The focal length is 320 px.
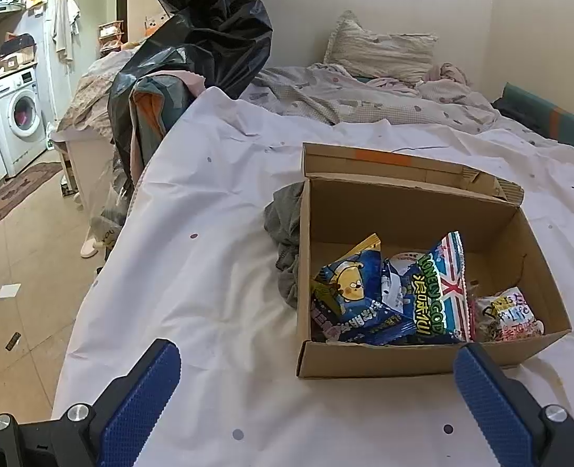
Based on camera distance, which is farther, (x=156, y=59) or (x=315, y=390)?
(x=156, y=59)

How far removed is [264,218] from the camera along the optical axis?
0.487 metres

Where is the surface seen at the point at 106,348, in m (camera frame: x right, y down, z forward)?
(-0.205, 0.124, 0.305)

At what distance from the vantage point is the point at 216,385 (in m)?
0.276

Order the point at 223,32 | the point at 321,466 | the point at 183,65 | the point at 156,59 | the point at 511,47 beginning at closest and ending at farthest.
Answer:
the point at 321,466
the point at 183,65
the point at 156,59
the point at 223,32
the point at 511,47

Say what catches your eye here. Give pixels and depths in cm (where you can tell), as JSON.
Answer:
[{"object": "black plastic bag", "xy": [204, 29], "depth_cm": 76.1}, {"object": "flag-patterned packet", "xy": [440, 292], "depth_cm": 24.5}, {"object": "tiled floor", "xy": [20, 281]}, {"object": "open cardboard box", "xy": [367, 365], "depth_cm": 25.6}, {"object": "grey cloth", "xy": [285, 234], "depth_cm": 43.6}]

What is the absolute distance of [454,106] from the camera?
40.18 inches

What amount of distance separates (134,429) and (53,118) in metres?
3.468

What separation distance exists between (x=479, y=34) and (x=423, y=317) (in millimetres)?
2032

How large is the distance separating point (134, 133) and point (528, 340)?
69.7 centimetres

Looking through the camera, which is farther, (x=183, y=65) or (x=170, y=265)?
(x=183, y=65)

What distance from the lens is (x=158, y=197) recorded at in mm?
449

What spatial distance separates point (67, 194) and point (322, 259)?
1785 mm

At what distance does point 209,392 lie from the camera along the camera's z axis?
268 mm

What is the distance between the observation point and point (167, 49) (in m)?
0.710

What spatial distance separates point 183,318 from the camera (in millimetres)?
343

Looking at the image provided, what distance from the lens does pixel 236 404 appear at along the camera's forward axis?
10.33 inches

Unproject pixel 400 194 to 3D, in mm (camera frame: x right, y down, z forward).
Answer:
(126, -45, 345)
